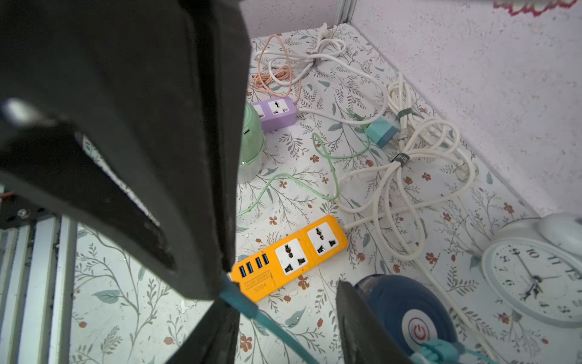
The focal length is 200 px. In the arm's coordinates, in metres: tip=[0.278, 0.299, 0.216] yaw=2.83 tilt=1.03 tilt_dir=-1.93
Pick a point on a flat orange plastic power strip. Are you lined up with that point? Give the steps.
Flat orange plastic power strip: at (289, 255)
Going straight down, the gripper lands at: (278, 308)
Error right in the image ≈ 0.013 m
Error up in the image ≈ 0.056 m
Image right, in the arm's axes = (cos(yaw), sin(yaw)) = (cos(2.83), sin(2.83)) = (-0.952, 0.307)
Image up, in the arm's axes = (-sin(yaw), cos(yaw)) = (-0.307, -0.952)
Move = error right * image right + error up * image up = 0.013 * (-0.952, 0.307) + 0.056 * (-0.307, -0.952) = (-0.030, -0.049) m
Target = tip + move = (0.278, 0.299) + (-0.030, -0.049) = (0.248, 0.250) m
Length of the move = sqrt((-0.030)^2 + (-0.049)^2) = 0.057 m
Lined up (within 0.02 m)? 0.057 >= 0.02, so no
